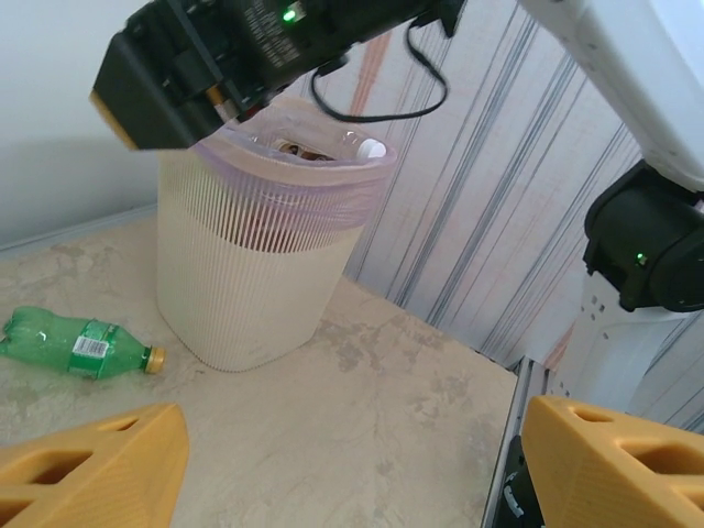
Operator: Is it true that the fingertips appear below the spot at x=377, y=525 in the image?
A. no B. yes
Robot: A. no
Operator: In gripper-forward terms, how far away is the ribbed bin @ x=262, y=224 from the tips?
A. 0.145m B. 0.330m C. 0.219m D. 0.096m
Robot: B. 0.330m
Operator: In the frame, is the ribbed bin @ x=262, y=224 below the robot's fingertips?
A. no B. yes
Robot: A. no
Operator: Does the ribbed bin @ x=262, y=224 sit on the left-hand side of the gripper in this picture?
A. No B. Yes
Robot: B. Yes
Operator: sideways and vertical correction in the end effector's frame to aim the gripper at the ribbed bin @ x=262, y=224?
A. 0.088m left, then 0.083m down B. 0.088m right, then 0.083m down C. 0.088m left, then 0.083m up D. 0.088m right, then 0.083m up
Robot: A. 0.088m left, then 0.083m down
